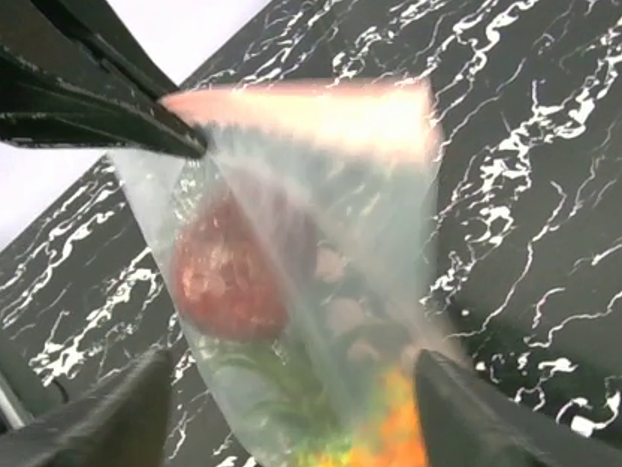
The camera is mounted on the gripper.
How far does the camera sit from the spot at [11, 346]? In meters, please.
0.634 m

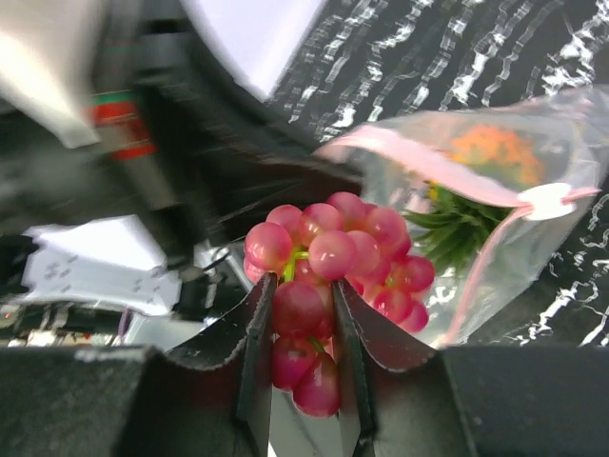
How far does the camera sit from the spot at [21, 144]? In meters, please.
0.129 m

